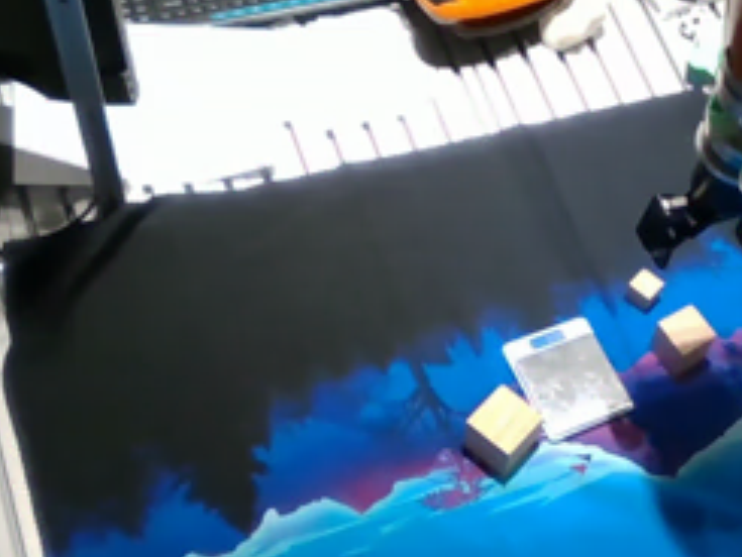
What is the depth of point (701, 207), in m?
1.245
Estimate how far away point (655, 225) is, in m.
1.254
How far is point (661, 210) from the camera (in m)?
1.240
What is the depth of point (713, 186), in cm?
120.8
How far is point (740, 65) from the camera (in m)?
1.064
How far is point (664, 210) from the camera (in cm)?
123.4
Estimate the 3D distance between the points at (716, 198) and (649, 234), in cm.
8.3
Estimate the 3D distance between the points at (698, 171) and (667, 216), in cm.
4.8
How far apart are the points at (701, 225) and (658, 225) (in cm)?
4.2
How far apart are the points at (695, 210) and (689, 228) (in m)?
0.025
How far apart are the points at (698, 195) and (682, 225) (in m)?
0.046
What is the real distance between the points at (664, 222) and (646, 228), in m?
0.037
